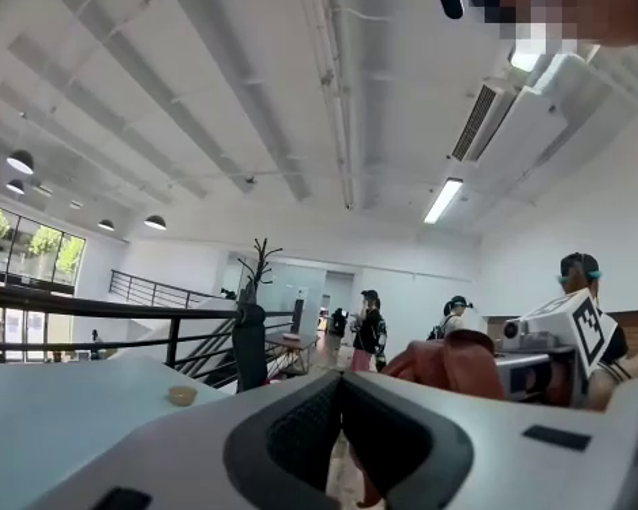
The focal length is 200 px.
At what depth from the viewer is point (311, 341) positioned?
107.53 inches

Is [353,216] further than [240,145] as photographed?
Yes

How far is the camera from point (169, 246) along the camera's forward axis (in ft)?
18.094

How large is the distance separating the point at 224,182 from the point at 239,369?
4.787m

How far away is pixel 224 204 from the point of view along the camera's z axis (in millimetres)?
5385

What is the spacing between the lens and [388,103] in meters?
2.044

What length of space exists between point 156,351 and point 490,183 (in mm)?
5498

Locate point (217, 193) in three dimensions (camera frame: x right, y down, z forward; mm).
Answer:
(-2796, -1731, 5348)

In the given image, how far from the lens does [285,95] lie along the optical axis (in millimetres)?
2357

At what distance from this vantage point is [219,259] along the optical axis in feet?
16.527

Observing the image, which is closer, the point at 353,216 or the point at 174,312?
the point at 174,312

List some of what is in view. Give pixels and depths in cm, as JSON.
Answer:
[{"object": "cloth", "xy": [447, 365], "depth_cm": 12.0}]

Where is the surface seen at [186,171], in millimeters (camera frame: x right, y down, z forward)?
(-3227, -2068, 4443)

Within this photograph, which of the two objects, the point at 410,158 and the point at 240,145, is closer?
the point at 410,158

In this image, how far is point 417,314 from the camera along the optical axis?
366.4 centimetres

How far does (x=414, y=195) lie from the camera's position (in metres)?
3.565

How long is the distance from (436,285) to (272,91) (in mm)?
4305

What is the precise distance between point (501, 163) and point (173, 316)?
3.925m
